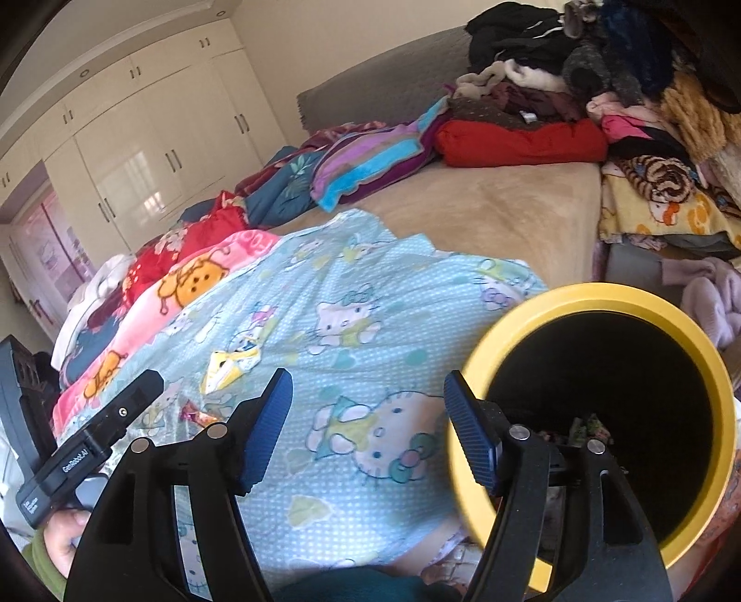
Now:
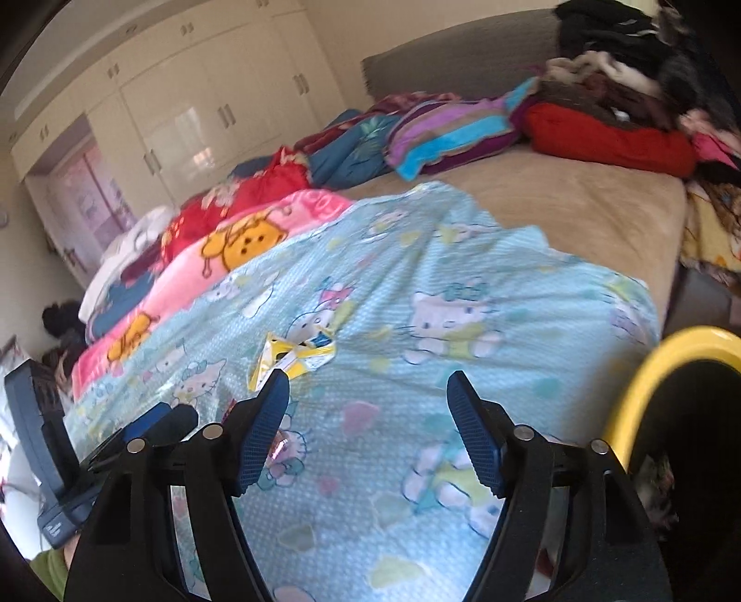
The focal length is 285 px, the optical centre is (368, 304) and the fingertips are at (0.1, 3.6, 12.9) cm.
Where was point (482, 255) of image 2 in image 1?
[373, 266]
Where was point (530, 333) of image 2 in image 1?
[403, 318]
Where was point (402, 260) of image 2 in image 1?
[313, 280]
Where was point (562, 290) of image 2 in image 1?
[433, 281]
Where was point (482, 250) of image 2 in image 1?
[374, 262]
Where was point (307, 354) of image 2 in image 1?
[237, 357]
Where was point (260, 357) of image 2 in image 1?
[208, 368]
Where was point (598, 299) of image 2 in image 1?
[467, 283]
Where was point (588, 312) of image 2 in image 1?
[456, 295]
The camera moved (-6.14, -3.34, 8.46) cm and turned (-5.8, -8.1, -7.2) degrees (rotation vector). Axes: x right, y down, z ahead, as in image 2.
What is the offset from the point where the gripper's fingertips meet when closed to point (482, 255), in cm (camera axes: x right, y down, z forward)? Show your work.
Match in image 1: (373, 266)
Lens distortion: too large to triangulate
Estimated depth ≈ 31.8 cm
Right of the camera ≈ 13.6 cm
Down from the camera ≈ -5.8 cm
Offset = (right, down, depth) - fingertips = (13.6, -5.8, 31.8) - (0.1, 3.6, 12.9) = (13.5, -9.4, 18.9) cm
Between the fingers? no
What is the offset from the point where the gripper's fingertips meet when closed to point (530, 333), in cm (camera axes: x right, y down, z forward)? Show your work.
Match in image 1: (403, 318)
Lens distortion: too large to triangulate
Estimated depth ≈ 22.4 cm
Right of the camera ≈ 14.5 cm
Down from the camera ≈ 2.6 cm
Offset = (right, down, depth) - fingertips = (14.5, 2.6, 22.4) - (0.1, 3.6, 12.9) = (14.4, -1.0, 9.5) cm
Between the fingers? no
